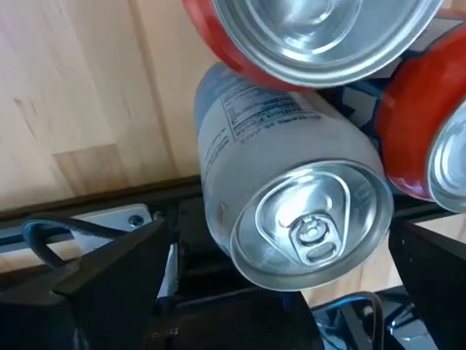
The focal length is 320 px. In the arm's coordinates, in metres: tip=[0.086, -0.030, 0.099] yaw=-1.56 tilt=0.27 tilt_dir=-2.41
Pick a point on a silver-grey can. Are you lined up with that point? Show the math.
Silver-grey can: pixel (294, 210)
Spot straight below the gripper: (282, 233)
Gap right in the image: about 0.001 m
Gap up in the image: about 0.017 m
Image right, in the arm's axes = (cos(yaw), sin(yaw)) = (cos(-1.56), sin(-1.56)) = (0.011, -1.000)
Image up, in the arm's axes = (-sin(yaw), cos(yaw)) = (1.000, 0.011)
Move = gap right * image right + gap up * image up = 0.001 * (0.011, -1.000) + 0.017 * (1.000, 0.011) = (0.017, -0.001) m
Target = tip + move = (0.086, -0.030) + (0.017, -0.001) = (0.103, -0.031) m
Length of the move = sqrt(0.017^2 + (-0.001)^2) = 0.017 m
Lined up (within 0.02 m)? 0.017 < 0.02, so yes
